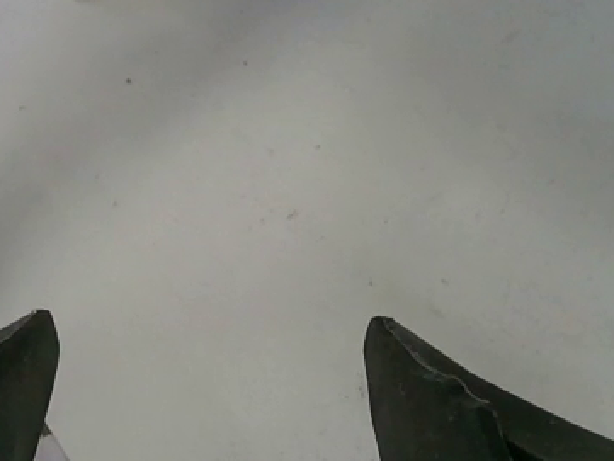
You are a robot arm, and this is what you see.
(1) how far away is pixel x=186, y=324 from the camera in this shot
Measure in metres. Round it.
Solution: The camera is 0.39 metres from pixel x=186, y=324.
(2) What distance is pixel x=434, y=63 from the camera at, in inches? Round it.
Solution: I'd estimate 15 inches.
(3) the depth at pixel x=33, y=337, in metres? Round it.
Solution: Close to 0.13 metres.
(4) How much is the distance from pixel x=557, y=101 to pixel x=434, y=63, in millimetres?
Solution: It comes to 72 millimetres.
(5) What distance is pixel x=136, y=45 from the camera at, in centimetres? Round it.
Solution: Somewhere near 51 centimetres.
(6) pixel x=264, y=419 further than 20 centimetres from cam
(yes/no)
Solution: yes
